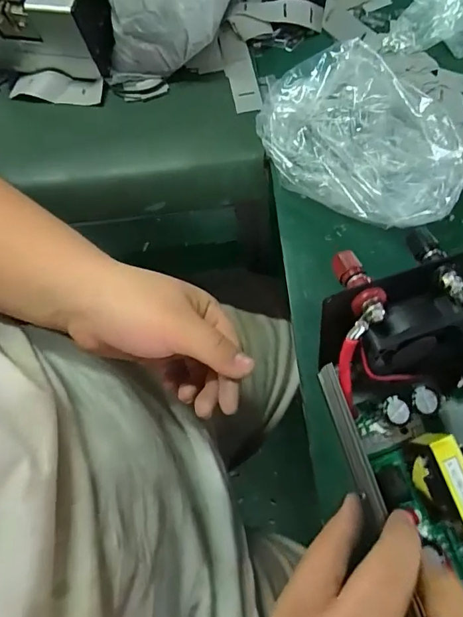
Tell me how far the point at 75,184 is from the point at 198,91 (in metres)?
0.141

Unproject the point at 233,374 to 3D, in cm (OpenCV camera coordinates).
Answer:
(0.3, 3.9, 28.5)

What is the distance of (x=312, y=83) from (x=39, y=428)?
0.332m

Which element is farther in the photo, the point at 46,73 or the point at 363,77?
the point at 46,73

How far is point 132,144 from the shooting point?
383 mm

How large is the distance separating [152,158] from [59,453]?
243mm

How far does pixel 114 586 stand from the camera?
0.295m

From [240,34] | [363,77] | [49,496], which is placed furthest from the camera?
[240,34]

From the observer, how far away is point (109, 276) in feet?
0.954

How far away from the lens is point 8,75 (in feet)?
1.321

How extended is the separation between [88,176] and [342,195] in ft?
0.741

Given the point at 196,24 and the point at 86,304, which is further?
the point at 196,24

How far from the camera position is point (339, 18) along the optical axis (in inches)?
15.53

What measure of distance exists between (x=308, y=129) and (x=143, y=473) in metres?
0.297

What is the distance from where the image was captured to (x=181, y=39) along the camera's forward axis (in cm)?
34.7

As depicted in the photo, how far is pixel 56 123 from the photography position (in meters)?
0.394

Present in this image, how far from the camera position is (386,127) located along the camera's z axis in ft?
1.065

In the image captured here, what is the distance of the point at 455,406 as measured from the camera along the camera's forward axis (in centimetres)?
29.3

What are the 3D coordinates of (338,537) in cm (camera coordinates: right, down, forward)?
(6.0, 12.2, 25.4)

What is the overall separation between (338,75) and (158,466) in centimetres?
35.1

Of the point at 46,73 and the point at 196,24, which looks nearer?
the point at 196,24

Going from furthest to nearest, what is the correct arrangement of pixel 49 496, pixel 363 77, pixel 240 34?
pixel 240 34 > pixel 363 77 > pixel 49 496

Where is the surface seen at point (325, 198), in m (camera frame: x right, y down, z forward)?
(0.078, -0.092, 0.341)
